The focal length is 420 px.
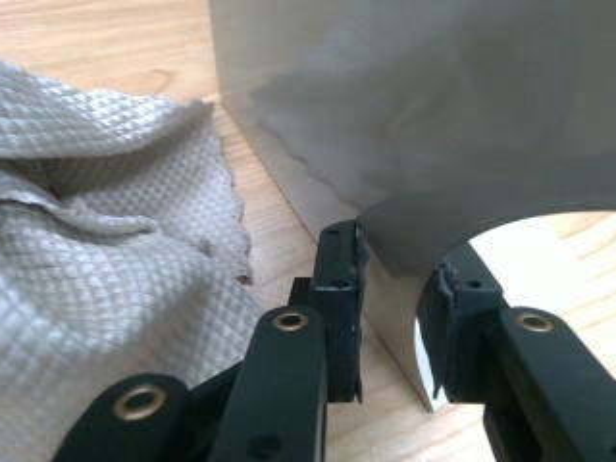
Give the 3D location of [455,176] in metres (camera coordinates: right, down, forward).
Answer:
(0.024, -0.009, 0.067)

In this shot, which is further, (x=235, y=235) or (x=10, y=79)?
(x=235, y=235)

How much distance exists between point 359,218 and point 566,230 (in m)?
0.11

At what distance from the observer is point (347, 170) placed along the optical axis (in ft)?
0.29

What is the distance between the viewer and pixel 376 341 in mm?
124

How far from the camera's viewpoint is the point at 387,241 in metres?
0.09

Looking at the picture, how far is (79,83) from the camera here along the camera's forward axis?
0.17 metres

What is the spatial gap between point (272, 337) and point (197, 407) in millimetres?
14

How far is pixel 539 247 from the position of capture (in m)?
0.15

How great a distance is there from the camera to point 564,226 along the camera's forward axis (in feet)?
0.53

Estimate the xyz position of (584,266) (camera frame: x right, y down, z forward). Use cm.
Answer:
(10.7, 1.4, 15.2)

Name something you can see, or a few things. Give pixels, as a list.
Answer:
- grey textured cloth (62, 253)

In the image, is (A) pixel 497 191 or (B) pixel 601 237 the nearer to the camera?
(A) pixel 497 191

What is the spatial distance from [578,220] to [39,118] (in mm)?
185

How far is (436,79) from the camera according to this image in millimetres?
60

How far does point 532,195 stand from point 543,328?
0.02 meters

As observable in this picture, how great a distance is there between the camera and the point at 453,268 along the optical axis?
3.09 inches

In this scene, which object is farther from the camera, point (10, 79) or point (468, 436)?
point (468, 436)
